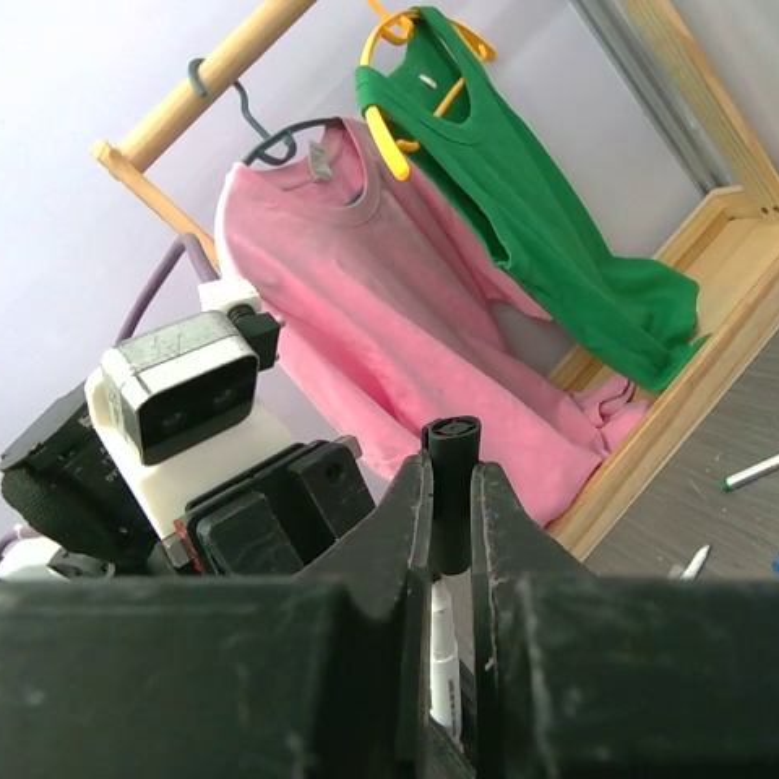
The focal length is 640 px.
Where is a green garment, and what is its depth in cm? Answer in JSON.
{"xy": [510, 195], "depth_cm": 59.3}
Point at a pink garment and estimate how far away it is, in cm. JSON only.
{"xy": [380, 283], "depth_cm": 58.9}
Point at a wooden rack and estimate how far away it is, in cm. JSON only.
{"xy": [761, 239], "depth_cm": 81.2}
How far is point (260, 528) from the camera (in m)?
0.207
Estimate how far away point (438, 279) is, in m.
0.699
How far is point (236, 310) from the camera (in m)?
0.234
